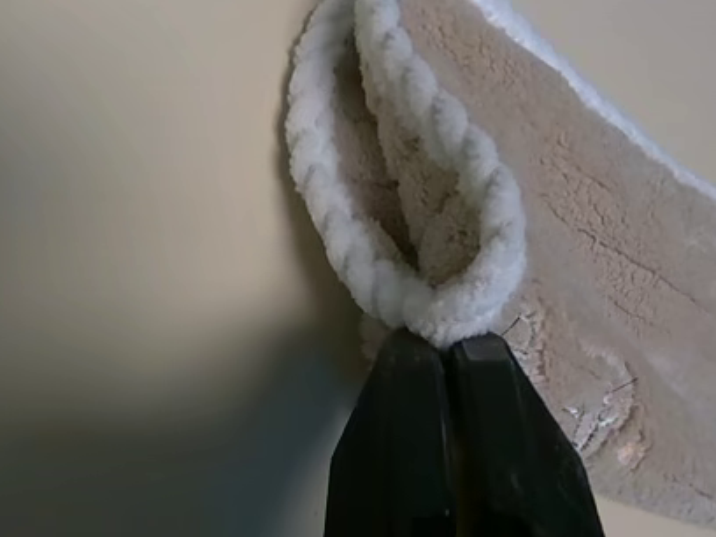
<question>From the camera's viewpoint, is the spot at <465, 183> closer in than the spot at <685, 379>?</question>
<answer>Yes</answer>
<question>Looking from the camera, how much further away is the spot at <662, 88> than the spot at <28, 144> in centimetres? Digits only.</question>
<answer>15.2</answer>
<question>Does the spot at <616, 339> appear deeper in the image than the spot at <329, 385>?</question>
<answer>Yes</answer>
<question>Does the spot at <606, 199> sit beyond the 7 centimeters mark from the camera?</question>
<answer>Yes</answer>
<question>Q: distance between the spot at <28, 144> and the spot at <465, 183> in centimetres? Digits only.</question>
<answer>7.5</answer>
